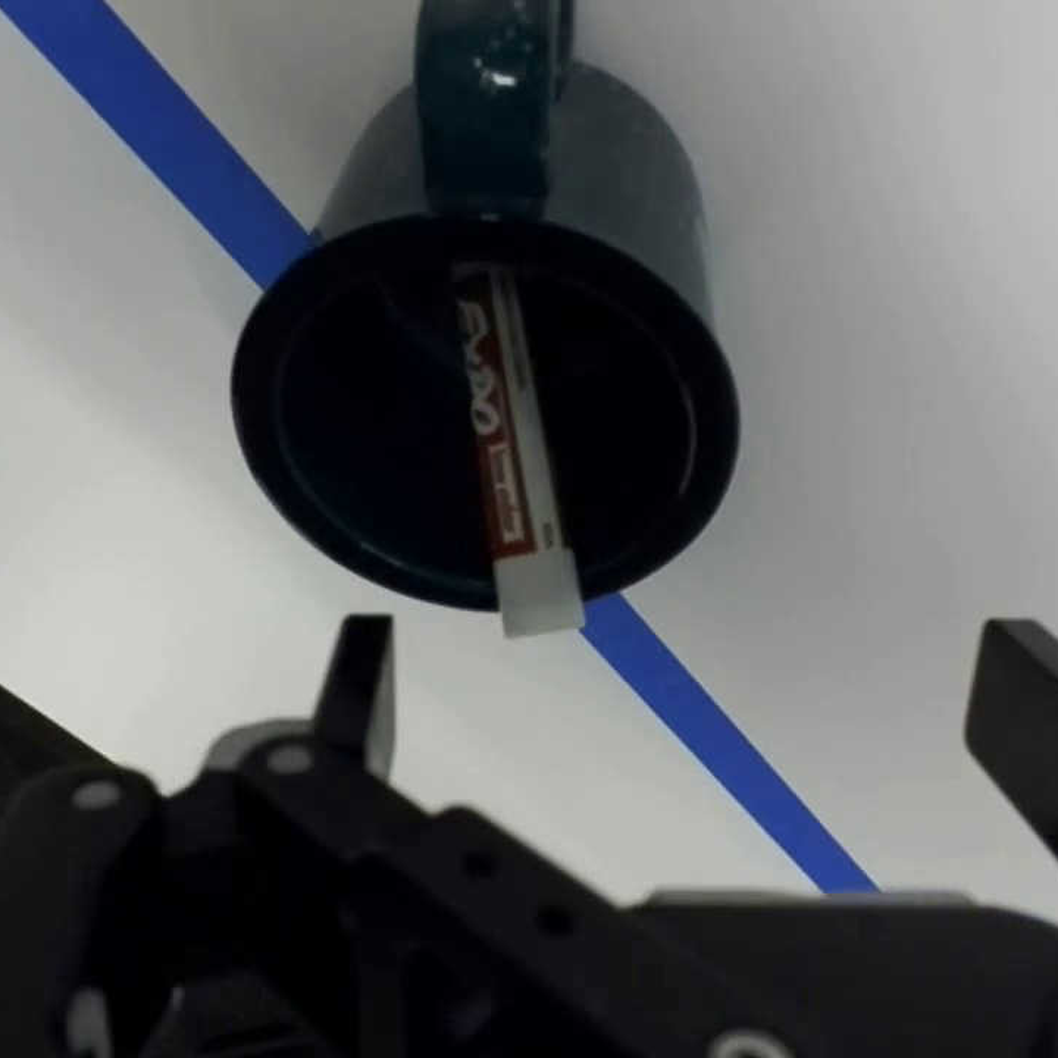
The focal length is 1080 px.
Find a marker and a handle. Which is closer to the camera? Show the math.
Marker: pixel (516, 457), depth: about 23.6 cm
Handle: pixel (491, 109), depth: about 18.8 cm
Compare the depths: 18.8 < 23.6
Answer: handle
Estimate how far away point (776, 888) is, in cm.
50.4
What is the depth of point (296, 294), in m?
0.204
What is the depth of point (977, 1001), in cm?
8.4
